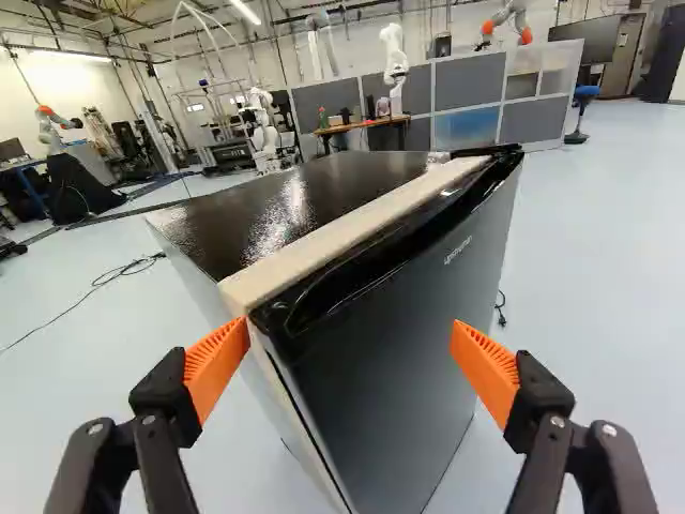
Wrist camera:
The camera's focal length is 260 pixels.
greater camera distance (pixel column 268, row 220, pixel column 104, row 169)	pixel column 104, row 169
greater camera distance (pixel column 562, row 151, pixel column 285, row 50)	pixel column 285, row 50
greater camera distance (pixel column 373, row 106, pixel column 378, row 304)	pixel column 373, row 106
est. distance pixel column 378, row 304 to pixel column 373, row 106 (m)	3.4
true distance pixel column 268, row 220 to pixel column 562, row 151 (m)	4.5
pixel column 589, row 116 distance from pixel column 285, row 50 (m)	7.1
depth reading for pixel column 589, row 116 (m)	5.2
